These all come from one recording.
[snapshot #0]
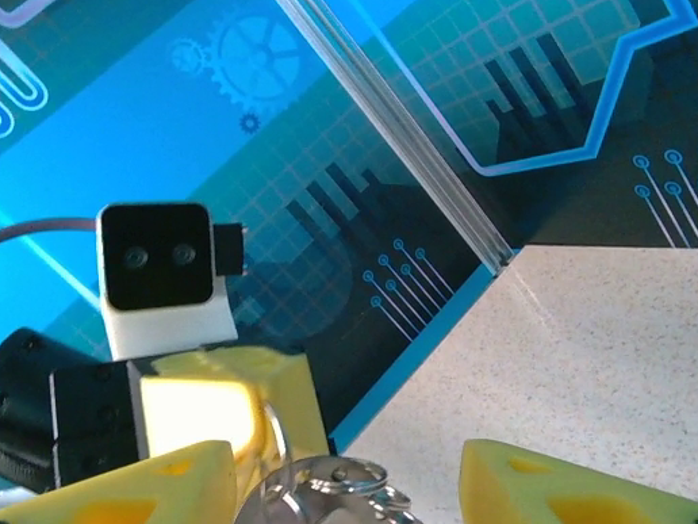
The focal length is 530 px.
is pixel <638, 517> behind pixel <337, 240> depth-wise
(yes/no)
no
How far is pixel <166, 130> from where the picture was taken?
roughly 28.6 inches
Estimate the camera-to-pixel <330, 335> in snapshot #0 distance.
roughly 32.6 inches
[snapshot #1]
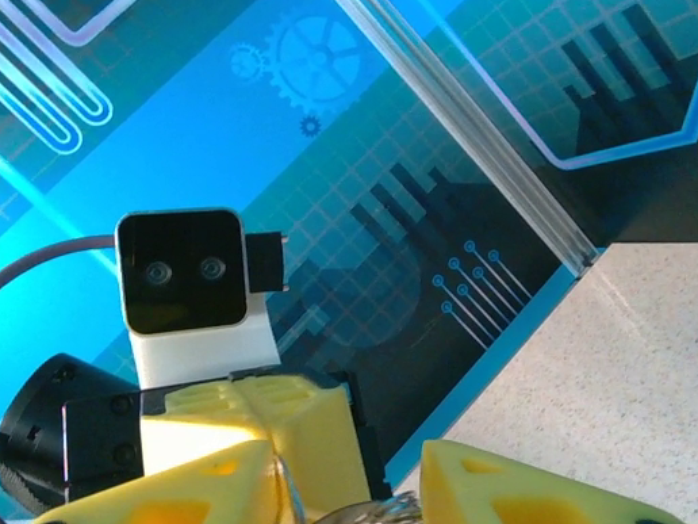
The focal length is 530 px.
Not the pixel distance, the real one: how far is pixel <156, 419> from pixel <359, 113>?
roughly 27.5 inches
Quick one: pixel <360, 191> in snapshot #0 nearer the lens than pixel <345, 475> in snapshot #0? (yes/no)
no
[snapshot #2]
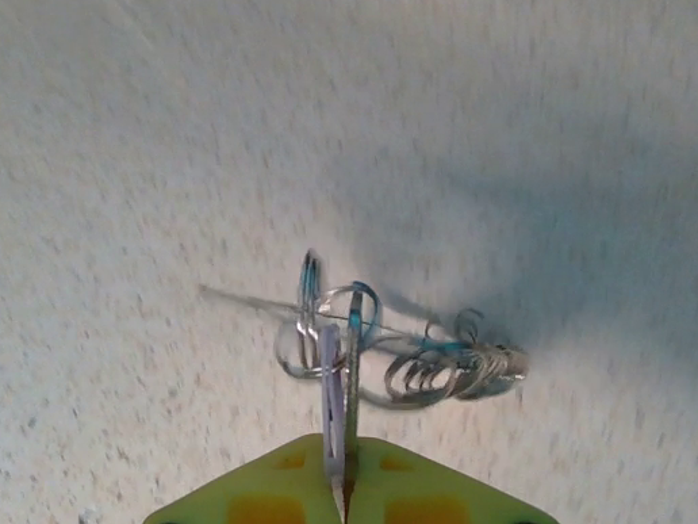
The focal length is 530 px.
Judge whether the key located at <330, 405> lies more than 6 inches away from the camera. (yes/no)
no
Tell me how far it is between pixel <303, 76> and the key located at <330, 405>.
roughly 11.6 inches
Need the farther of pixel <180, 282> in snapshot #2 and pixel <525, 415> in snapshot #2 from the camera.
pixel <180, 282> in snapshot #2
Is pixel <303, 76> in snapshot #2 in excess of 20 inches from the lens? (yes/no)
no
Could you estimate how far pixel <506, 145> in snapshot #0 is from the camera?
roughly 28.2 inches
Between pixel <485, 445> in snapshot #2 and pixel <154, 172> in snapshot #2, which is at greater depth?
pixel <154, 172> in snapshot #2
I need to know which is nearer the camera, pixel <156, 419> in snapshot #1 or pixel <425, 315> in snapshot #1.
pixel <156, 419> in snapshot #1
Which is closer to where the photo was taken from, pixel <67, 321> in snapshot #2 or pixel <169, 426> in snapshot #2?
pixel <169, 426> in snapshot #2
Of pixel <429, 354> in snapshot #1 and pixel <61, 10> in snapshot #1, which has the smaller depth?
pixel <61, 10> in snapshot #1
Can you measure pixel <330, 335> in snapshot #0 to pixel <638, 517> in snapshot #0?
roughly 30.3 inches
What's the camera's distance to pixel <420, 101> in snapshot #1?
roughly 31.1 inches
